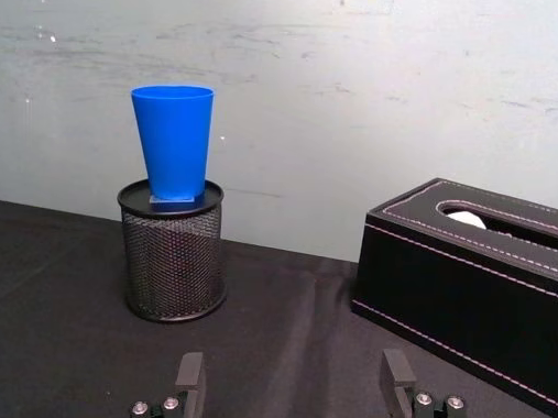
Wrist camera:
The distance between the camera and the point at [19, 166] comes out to 88.3 cm.
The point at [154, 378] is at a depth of 29.1 cm.
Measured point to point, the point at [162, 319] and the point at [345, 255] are 45.1 cm apart.
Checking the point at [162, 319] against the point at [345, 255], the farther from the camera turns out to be the point at [345, 255].
